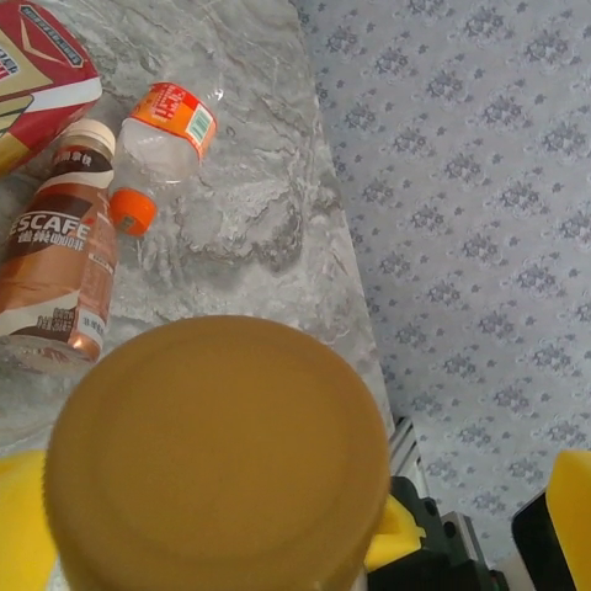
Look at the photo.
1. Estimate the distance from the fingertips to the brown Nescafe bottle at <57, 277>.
Roughly 8.1 inches.
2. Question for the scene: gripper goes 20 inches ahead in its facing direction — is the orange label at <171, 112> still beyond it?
Nope.
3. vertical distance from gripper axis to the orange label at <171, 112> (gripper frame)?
Up 1.6 inches.
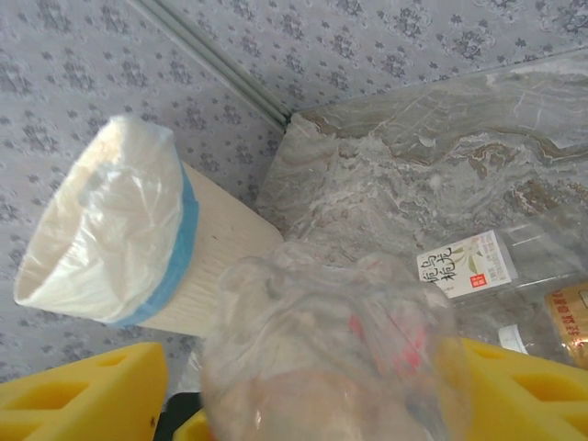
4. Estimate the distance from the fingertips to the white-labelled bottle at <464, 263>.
Roughly 11.8 inches.
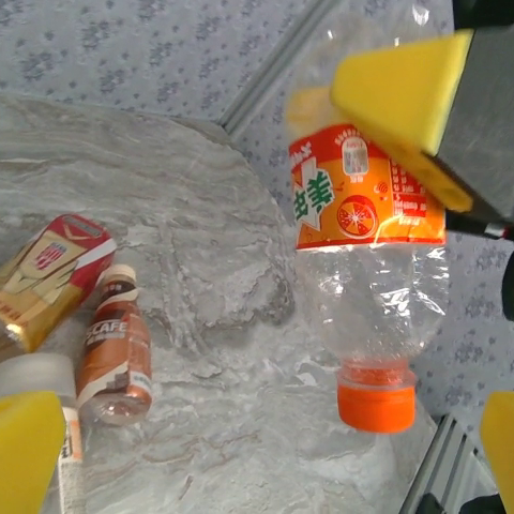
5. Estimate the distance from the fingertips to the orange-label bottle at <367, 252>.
Roughly 3.0 inches.
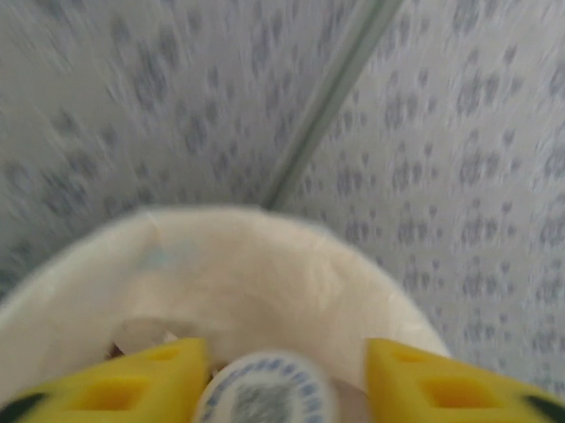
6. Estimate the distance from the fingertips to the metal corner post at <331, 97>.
Roughly 17.4 inches.
